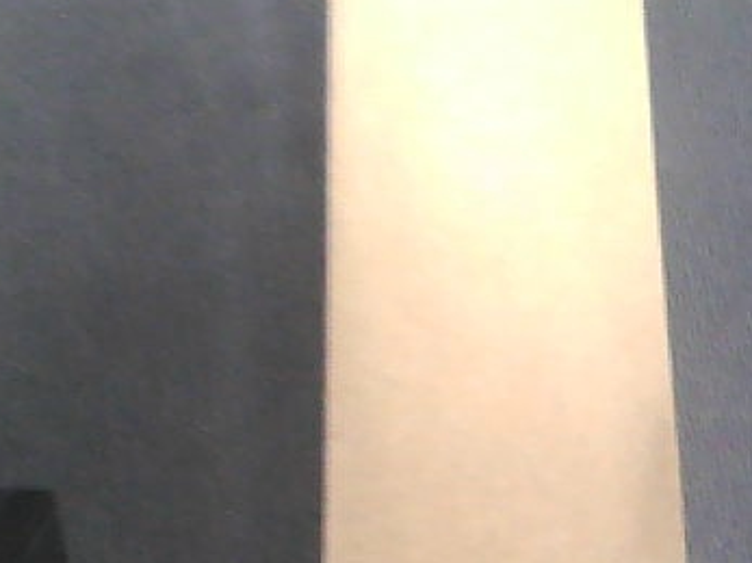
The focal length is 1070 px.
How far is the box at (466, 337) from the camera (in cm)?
15.7
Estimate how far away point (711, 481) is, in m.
0.30
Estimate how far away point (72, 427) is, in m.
0.29
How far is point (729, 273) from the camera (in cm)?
31.2
